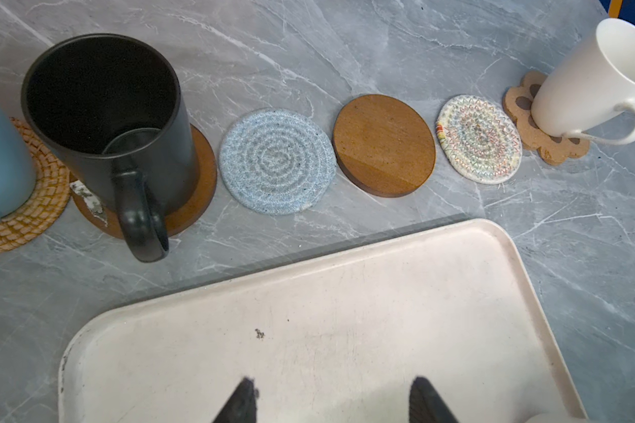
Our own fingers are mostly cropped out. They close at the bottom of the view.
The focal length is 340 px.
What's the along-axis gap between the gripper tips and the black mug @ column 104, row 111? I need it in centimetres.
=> 19.6 cm
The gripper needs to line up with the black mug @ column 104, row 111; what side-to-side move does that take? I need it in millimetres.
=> left: 167 mm
